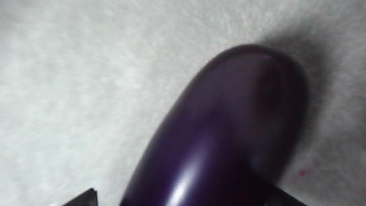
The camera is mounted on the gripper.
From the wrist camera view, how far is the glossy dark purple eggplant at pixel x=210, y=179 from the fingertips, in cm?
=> 3.0 centimeters
